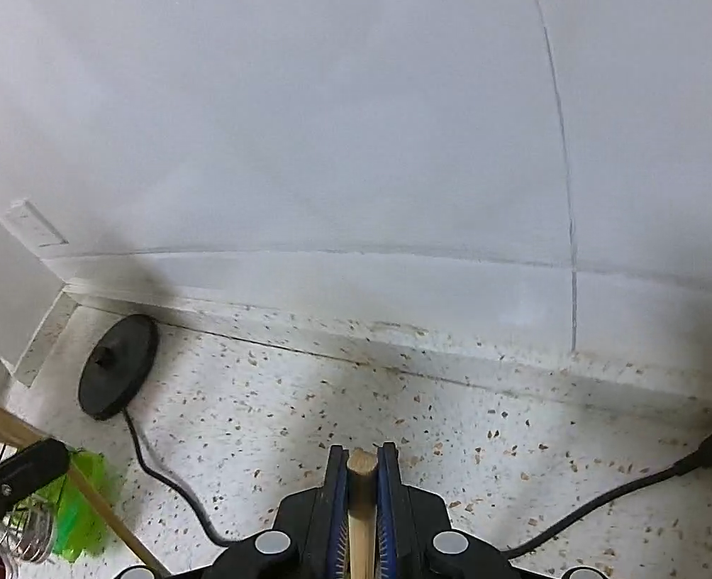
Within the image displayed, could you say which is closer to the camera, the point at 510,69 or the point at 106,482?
the point at 510,69

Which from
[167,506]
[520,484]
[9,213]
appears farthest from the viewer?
[9,213]

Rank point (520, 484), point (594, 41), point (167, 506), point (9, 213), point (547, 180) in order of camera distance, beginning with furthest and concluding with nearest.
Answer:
1. point (9, 213)
2. point (167, 506)
3. point (520, 484)
4. point (547, 180)
5. point (594, 41)

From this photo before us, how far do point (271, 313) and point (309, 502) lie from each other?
315 mm

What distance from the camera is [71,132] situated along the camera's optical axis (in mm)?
277

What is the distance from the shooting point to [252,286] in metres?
0.38

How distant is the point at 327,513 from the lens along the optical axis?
8.3 centimetres

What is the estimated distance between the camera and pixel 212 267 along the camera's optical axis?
14.93 inches

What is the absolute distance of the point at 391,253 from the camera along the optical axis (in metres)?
0.26

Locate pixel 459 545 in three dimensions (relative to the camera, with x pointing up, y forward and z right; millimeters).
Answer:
(-49, 72, 20)

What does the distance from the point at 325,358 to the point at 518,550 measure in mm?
237

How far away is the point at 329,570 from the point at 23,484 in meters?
0.17

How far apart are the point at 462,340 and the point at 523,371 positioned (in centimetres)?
4.7

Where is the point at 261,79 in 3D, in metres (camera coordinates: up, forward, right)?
(0.099, 0.185, -0.044)

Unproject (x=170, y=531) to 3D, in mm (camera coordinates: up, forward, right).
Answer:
(-221, 339, -178)

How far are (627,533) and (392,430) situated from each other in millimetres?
192

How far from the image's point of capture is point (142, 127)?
246mm

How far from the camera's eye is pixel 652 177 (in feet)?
0.45

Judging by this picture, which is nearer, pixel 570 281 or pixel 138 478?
pixel 570 281

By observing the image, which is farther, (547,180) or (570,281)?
(570,281)

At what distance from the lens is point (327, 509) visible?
3.31 inches

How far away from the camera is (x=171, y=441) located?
0.41 meters
